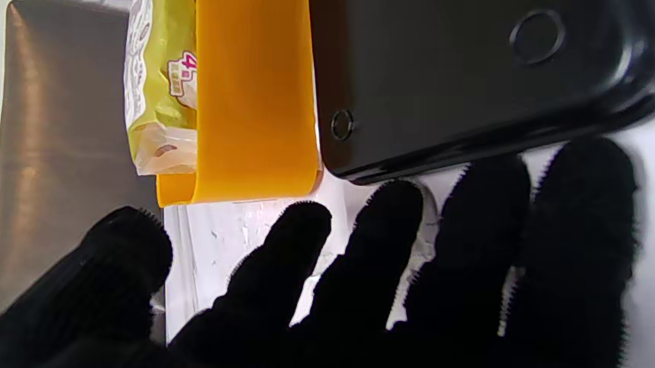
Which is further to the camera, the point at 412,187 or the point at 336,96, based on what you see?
the point at 336,96

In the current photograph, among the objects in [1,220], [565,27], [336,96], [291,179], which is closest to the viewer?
[565,27]

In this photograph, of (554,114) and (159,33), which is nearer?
(554,114)

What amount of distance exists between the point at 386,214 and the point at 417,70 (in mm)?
45

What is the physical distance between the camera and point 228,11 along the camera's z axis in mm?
184

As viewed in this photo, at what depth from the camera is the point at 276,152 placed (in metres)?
0.192

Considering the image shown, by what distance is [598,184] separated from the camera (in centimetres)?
9.4

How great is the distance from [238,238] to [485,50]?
0.733ft

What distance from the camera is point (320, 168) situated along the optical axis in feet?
0.678

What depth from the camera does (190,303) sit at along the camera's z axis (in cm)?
39.8

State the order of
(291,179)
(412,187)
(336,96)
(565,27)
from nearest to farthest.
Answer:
(565,27) < (412,187) < (336,96) < (291,179)

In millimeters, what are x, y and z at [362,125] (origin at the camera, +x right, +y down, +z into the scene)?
(12, -21, 155)

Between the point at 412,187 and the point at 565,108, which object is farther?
the point at 412,187

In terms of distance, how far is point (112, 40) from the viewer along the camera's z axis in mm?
506

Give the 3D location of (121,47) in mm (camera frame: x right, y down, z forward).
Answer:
(-273, -182, 512)

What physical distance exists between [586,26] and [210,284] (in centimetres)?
32.2

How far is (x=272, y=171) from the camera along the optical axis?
0.629 feet

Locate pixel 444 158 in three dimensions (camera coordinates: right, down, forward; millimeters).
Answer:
(34, -8, 129)

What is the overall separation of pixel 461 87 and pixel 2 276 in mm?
506

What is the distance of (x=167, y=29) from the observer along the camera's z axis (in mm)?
178

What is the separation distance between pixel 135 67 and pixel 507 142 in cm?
16.6

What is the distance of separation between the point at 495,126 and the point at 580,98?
0.78 inches

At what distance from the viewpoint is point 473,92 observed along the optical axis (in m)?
0.117
